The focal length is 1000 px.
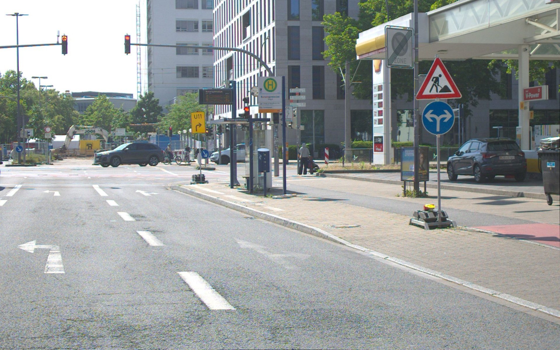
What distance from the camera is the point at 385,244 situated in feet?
53.3

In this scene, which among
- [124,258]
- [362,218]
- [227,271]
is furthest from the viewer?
[362,218]

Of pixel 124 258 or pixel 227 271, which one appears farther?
pixel 124 258

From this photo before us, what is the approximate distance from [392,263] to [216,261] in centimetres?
244

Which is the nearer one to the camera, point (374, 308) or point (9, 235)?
point (374, 308)

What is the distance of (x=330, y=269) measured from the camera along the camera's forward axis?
43.2 feet

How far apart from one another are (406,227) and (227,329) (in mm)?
9907

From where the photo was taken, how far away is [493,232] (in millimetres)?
16660

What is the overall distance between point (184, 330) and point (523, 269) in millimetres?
5689

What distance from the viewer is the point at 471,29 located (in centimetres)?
3313

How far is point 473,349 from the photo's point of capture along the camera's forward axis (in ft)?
26.0

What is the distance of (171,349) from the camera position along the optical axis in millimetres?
7791

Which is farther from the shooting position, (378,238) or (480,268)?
(378,238)

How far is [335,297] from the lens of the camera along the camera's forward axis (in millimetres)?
10588

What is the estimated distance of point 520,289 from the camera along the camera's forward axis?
11.2 m

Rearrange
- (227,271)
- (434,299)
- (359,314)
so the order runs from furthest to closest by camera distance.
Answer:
(227,271), (434,299), (359,314)

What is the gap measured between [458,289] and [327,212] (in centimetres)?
1122

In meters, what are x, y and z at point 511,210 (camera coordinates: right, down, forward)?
(4.96, 0.83, 21.27)

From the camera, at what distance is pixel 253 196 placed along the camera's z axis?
30211 millimetres

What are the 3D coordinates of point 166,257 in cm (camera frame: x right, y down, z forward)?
(-160, 123, 1426)

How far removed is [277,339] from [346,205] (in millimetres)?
16436

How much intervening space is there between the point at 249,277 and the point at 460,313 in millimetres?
3313

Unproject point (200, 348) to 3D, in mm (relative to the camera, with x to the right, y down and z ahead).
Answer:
(-606, 1376, 7808)
